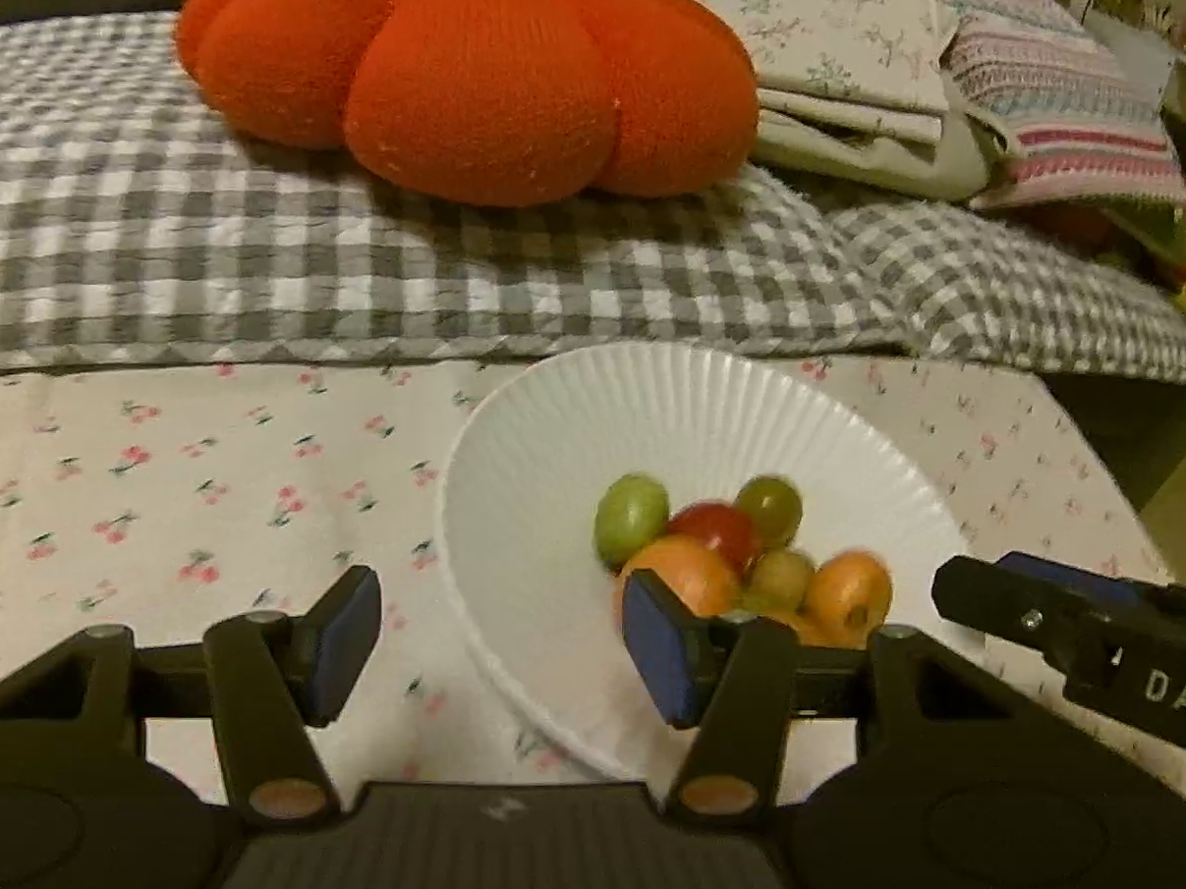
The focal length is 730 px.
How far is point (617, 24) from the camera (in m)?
0.340
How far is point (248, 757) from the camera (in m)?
0.066
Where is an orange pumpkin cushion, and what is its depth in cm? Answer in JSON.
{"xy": [471, 89], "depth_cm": 30.0}
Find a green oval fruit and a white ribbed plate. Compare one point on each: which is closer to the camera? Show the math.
Green oval fruit: at (635, 511), depth ≈ 25.9 cm
White ribbed plate: at (705, 421), depth ≈ 31.2 cm
Comparison: 25.9 < 31.2
Answer: green oval fruit
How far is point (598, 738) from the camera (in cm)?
18.4
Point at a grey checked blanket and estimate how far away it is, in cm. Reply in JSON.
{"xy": [88, 218], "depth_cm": 30.6}
